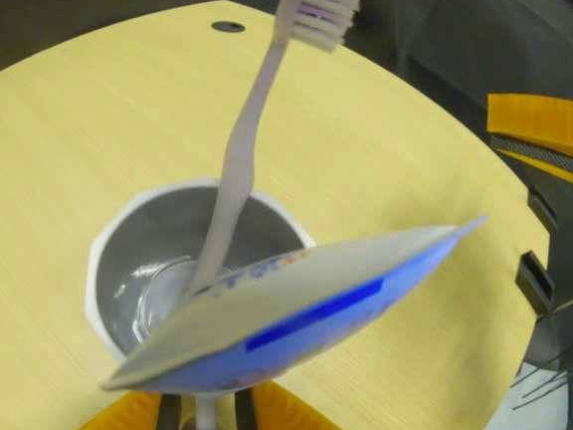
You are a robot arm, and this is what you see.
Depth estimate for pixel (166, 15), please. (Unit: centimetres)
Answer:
About 45.8 cm from the camera.
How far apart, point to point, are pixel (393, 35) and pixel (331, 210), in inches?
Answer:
22.2 in
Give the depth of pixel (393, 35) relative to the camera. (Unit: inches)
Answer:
About 22.2 in.
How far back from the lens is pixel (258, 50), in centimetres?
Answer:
Roughly 41.3 cm.
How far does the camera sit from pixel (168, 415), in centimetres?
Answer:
Close to 8.7 cm.
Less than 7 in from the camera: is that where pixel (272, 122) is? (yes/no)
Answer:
No.
